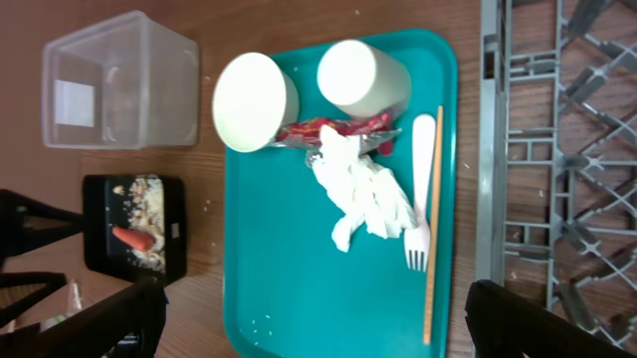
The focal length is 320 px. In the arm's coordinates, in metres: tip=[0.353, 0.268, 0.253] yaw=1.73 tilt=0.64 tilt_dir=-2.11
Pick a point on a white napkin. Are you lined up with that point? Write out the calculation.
White napkin: at (359, 183)
Going straight down, the gripper lands at: (447, 207)
Offset right in the picture ≈ -0.081 m
Offset up in the picture ≈ 0.022 m
Picture right, in the arm's axes = (cos(yaw), sin(yaw)) = (cos(1.73), sin(1.73)) = (-0.159, 0.987)
Picture up, in the arm's axes = (-sin(yaw), cos(yaw)) = (-0.987, -0.159)
Move = offset right × picture right + offset up × picture up = -0.081 × (-0.159, 0.987) + 0.022 × (-0.987, -0.159) = (-0.009, -0.083) m
New position = tip + move = (0.353, 0.268) + (-0.009, -0.083) = (0.344, 0.185) m
Length of the move = √((-0.009)² + (-0.083)²) = 0.083 m
Lined up (within 0.02 m)? 0.083 ≥ 0.02, so no
